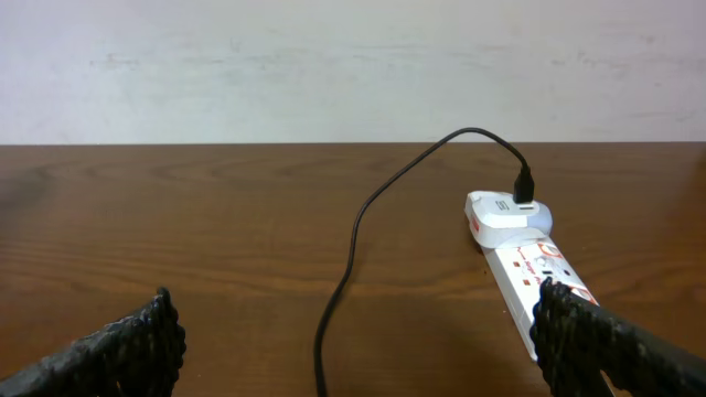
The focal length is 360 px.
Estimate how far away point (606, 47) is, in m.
0.523
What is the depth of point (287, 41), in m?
0.536
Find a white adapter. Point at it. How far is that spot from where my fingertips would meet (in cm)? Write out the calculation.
Where the fingertips would meet: pixel (348, 328), depth: about 9.5 cm
White adapter: pixel (511, 226), depth: about 31.8 cm
Forward = object depth - fingertip depth = 31.8 - 9.5 = 22.3 cm
Right of the fingertips: about 14.4 cm
Down from the fingertips: about -0.8 cm
Straight-line distance = sqrt(forward^2 + right^2 + down^2) = sqrt(22.3^2 + 14.4^2 + (-0.8)^2) = 26.6 cm
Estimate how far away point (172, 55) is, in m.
0.552
